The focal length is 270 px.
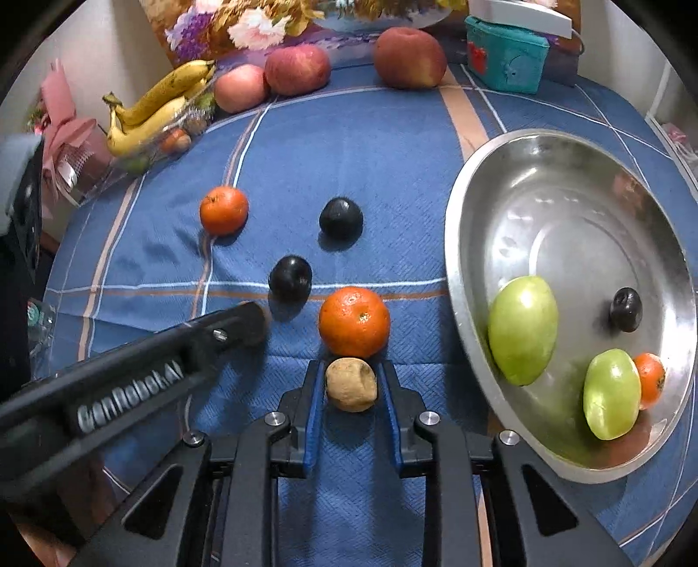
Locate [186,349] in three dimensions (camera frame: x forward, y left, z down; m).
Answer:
(0.067, 0.047, 0.015)

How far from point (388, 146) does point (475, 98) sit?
124 millimetres

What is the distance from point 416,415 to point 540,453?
67 mm

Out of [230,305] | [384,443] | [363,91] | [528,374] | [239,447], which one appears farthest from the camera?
[363,91]

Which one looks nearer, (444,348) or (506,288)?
(506,288)

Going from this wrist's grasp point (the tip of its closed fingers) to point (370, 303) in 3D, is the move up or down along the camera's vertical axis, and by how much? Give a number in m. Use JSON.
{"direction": "up", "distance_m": 0.035}

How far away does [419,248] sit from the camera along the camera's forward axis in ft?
0.511

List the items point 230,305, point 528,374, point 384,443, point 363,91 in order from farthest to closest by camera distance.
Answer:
1. point 363,91
2. point 230,305
3. point 384,443
4. point 528,374

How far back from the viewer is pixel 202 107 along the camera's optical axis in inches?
9.53

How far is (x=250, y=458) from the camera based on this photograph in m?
0.061

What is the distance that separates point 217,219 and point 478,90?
0.289m

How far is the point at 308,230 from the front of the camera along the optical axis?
0.178 m

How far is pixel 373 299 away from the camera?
0.433ft

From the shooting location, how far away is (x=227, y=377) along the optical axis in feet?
0.521

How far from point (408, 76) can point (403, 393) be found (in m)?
0.276

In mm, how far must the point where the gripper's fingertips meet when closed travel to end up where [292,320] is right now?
53

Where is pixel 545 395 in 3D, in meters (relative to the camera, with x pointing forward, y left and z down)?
(0.115, -0.113, 0.055)

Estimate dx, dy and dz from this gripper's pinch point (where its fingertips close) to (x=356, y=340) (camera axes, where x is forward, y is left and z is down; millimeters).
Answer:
(-5, -3, -17)

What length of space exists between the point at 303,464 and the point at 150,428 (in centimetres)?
18.7

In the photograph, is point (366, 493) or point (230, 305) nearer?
point (366, 493)

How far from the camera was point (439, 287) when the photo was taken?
146 mm

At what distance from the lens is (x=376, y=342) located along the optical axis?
12.7 centimetres

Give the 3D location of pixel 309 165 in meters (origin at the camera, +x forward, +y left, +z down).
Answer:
(0.196, 0.031, -0.109)

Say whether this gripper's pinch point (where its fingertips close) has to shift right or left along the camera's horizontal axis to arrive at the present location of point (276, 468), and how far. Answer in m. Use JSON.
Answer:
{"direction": "left", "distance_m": 0.022}

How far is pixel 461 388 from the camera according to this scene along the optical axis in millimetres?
127

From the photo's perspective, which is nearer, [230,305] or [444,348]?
[444,348]

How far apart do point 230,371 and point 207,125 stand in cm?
32.2
